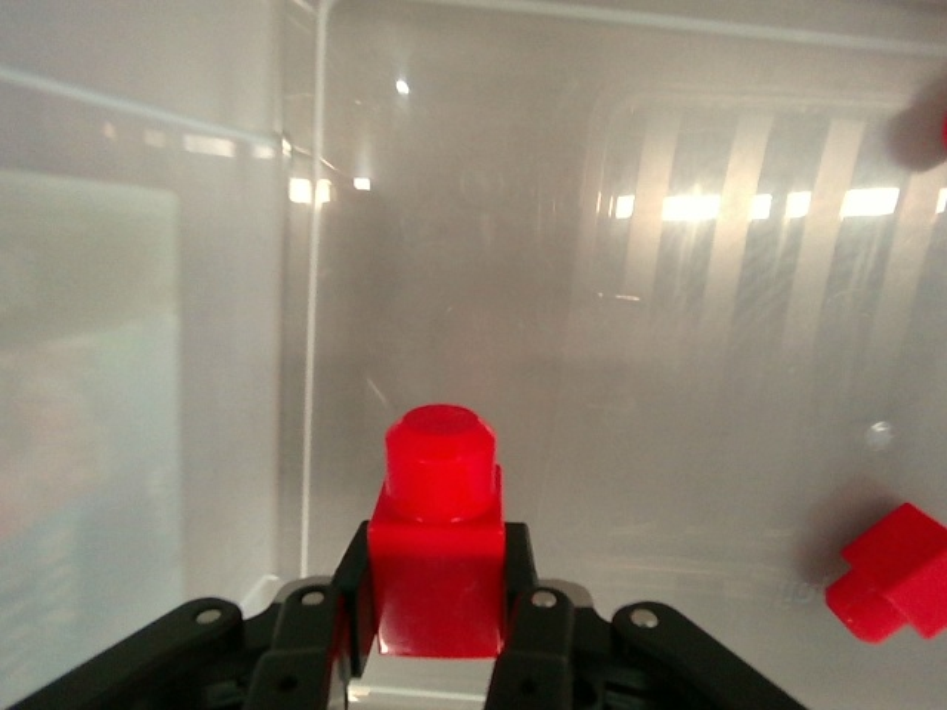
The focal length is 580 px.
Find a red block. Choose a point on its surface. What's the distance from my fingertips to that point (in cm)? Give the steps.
Where the fingertips would meet: pixel (442, 578), depth ≈ 16.4 cm
Red block: pixel (437, 540), depth ≈ 13.4 cm
Ahead = object depth − fingertip depth = 13.4 − 16.4 = -3.0 cm
Right of the fingertips ≈ 0.1 cm
Down from the fingertips ≈ -2.0 cm
Total distance = √(ahead² + right² + down²) = √((-3.0)² + 0.1² + (-2.0)²) = 3.6 cm
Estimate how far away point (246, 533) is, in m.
0.262
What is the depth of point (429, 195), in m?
0.226
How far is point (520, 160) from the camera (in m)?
0.223
